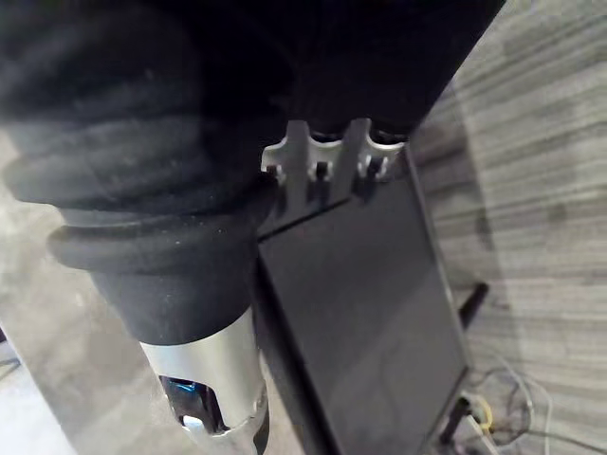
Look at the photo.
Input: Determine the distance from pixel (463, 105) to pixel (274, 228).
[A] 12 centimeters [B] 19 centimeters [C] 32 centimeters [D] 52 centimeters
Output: [D] 52 centimeters
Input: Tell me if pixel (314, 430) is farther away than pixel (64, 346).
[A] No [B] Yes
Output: [B] Yes
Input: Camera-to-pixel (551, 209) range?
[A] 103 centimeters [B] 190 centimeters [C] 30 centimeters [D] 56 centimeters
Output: [D] 56 centimeters
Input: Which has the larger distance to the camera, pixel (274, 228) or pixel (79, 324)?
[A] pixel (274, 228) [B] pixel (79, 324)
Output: [A] pixel (274, 228)
